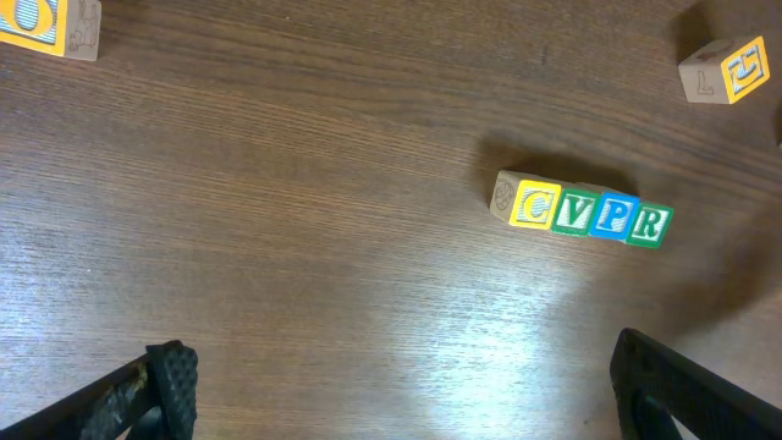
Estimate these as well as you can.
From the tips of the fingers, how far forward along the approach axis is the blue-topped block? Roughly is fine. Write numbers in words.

Seventeen centimetres.

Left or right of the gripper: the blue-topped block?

Right.

